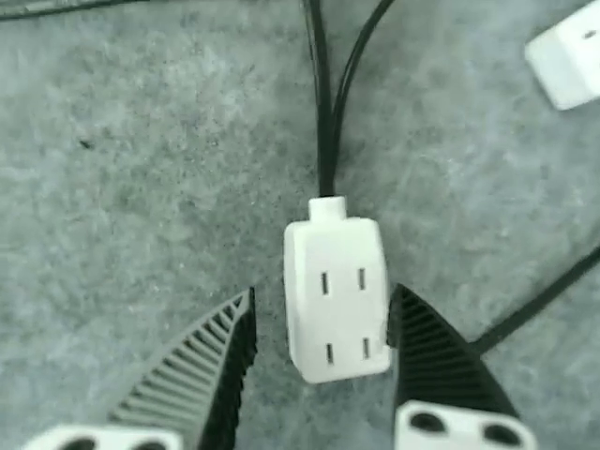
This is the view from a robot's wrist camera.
depth to point (412,28)	0.153 m
nearest pick (point (383,177), the white outlet block @ (337,292))	the white outlet block @ (337,292)
depth to point (379,395)	0.153 m
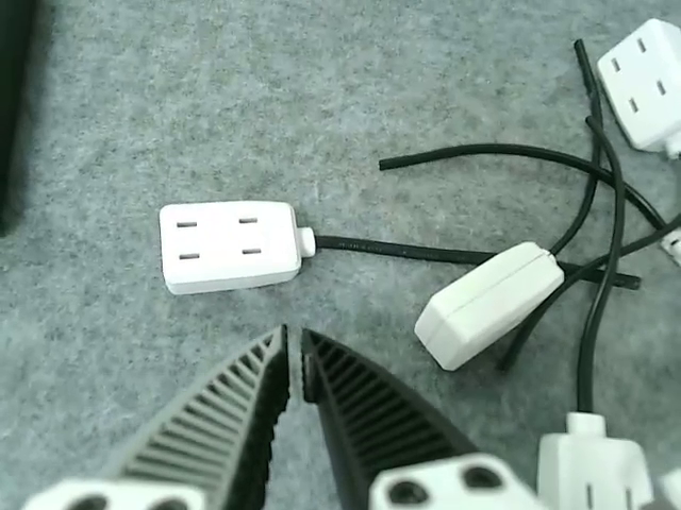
depth to point (627,173)	0.212 m
nearest pick (point (396,102), the double socket @ (229,248))	the double socket @ (229,248)
depth to point (242,63)	0.229 m
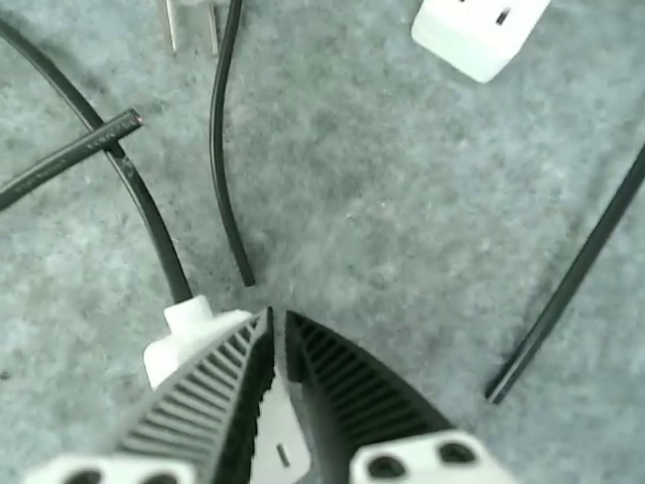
depth to the bench @ (382,201)	0.142 m
nearest pick (point (236,218), point (313,330))	point (313,330)
depth to point (603,30)	0.144 m
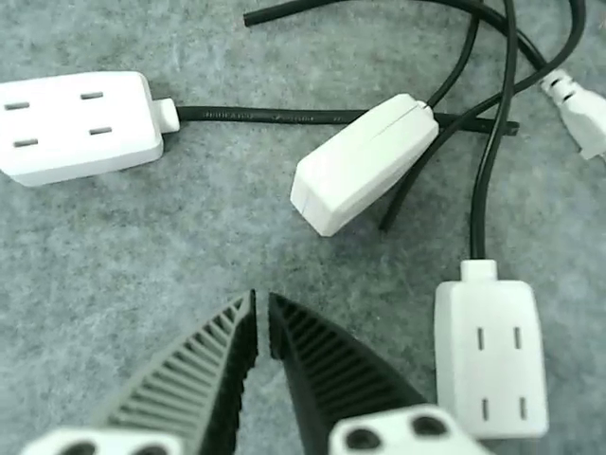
depth to the angled white outlet @ (365,161)	0.133 m
nearest pick (point (374,396), point (245,118))	point (374,396)
depth to point (169,303)	0.151 m
